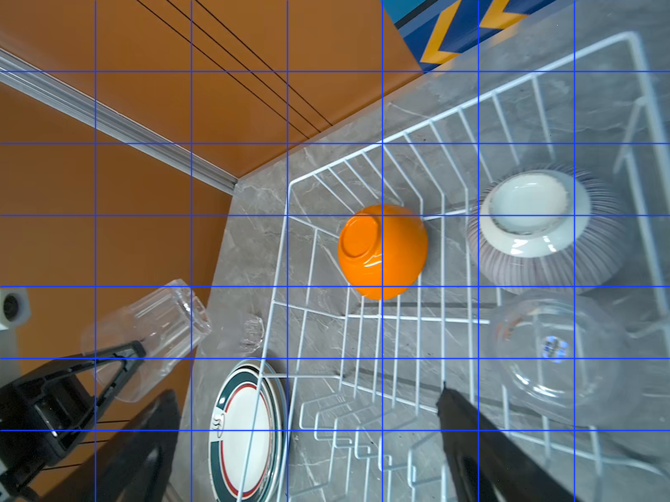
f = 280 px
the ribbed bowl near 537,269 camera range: 9.3 in
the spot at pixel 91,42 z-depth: 17.9 in
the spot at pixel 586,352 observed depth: 6.6 in
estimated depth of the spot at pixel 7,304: 8.1 in
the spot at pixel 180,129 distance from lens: 26.1 in
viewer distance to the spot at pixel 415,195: 15.6 in
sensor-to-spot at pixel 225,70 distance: 19.5 in
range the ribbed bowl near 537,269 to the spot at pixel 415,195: 7.4 in
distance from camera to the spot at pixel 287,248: 21.9 in
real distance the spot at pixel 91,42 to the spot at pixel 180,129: 8.8 in
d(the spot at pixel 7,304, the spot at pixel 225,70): 18.2 in
